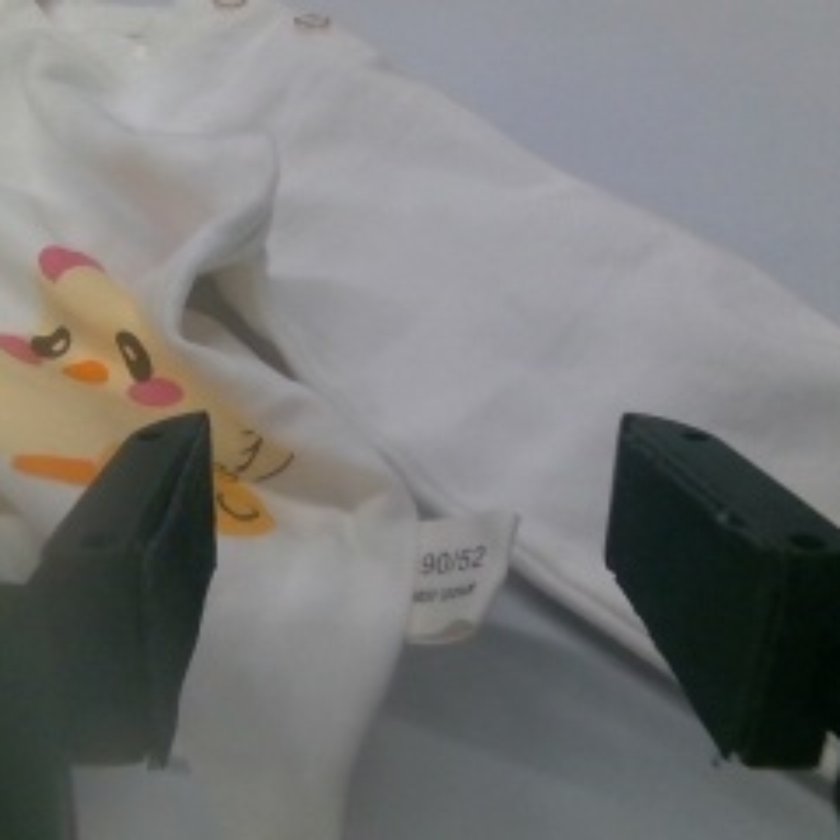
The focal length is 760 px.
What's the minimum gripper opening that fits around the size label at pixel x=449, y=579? I'd estimate 0.014 m.
